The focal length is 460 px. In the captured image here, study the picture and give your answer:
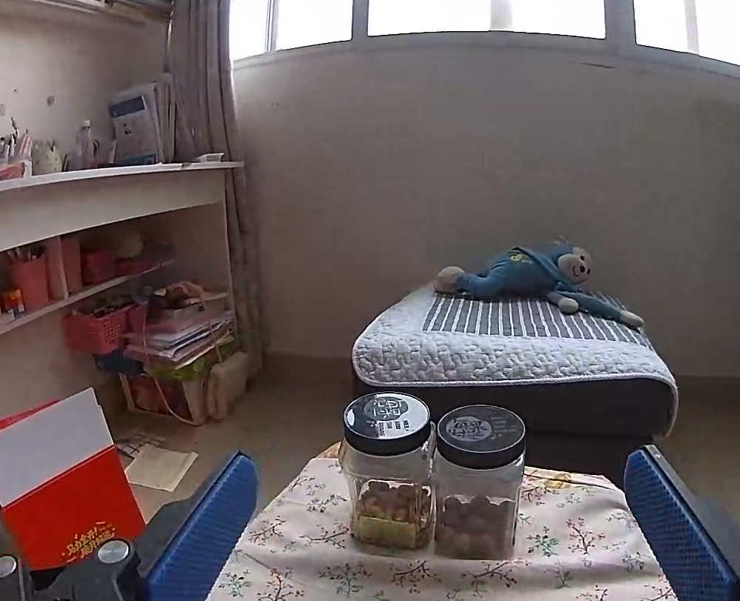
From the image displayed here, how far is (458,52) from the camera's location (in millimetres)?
1175

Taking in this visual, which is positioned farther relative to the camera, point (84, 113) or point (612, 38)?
point (84, 113)

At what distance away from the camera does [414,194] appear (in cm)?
131.2

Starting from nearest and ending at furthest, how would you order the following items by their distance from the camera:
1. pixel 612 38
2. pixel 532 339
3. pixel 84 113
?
pixel 532 339, pixel 612 38, pixel 84 113

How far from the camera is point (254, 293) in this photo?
1.505m

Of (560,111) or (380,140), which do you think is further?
(380,140)

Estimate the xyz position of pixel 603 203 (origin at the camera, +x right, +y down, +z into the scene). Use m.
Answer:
(0.652, -0.287, 1.160)

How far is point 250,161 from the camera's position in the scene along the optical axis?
143.5 centimetres

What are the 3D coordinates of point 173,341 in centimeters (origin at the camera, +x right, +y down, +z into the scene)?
(-54.3, 10.4, 117.7)

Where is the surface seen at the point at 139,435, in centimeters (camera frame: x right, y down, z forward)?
(-71.7, 39.0, 122.6)

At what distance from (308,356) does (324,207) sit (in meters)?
0.502

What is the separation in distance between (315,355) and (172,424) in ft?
1.764

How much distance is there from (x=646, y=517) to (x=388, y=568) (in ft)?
1.407

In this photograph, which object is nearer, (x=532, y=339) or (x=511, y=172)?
(x=532, y=339)

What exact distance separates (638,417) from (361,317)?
37.18 inches

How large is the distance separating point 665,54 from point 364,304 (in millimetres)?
1223

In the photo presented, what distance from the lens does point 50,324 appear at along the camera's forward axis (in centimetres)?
112.5

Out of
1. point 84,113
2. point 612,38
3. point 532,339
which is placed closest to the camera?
point 532,339

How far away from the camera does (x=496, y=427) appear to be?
17.68 inches

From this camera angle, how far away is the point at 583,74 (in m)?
1.087

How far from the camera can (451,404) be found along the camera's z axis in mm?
753

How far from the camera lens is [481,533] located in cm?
44.7

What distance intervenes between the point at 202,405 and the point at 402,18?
131.7 centimetres
